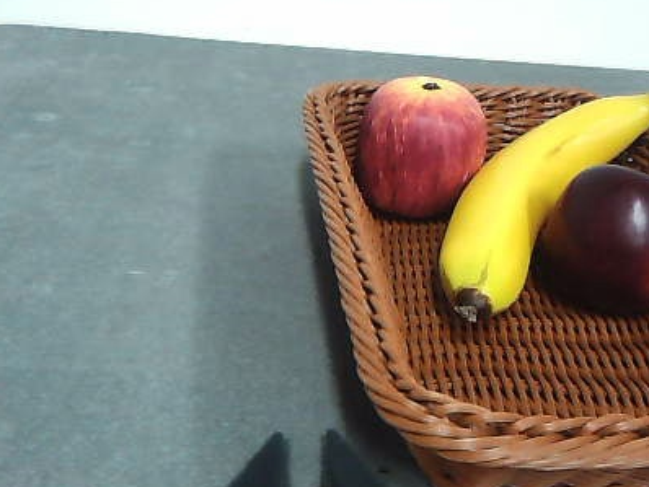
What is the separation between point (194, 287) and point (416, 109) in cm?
14.3

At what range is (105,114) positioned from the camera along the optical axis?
521mm

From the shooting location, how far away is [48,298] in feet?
1.10

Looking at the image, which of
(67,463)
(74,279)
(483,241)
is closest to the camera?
(67,463)

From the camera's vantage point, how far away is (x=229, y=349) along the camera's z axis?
317 millimetres

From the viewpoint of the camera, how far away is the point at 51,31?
0.67m

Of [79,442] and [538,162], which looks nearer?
[79,442]

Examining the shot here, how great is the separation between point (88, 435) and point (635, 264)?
234mm

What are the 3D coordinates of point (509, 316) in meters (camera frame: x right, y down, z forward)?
(0.085, 0.034, 0.341)

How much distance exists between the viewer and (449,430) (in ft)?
0.67

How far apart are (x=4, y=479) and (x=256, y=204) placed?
22.2cm

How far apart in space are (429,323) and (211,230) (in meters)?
0.14

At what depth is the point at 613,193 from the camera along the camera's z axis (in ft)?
1.08

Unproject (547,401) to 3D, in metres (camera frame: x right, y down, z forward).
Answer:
(0.088, 0.063, 0.294)

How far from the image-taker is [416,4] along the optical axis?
0.69 metres

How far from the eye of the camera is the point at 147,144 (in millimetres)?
487

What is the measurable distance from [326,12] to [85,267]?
16.46 inches

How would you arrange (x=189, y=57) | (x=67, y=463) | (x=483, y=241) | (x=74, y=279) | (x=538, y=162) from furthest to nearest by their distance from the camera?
(x=189, y=57) → (x=538, y=162) → (x=74, y=279) → (x=483, y=241) → (x=67, y=463)

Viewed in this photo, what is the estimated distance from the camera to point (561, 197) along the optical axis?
0.35 m

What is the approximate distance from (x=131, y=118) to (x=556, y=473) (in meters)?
0.39

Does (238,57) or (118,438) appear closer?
(118,438)

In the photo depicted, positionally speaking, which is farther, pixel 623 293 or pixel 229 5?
pixel 229 5

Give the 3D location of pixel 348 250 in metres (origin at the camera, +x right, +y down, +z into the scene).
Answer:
(0.009, 0.003, 0.282)
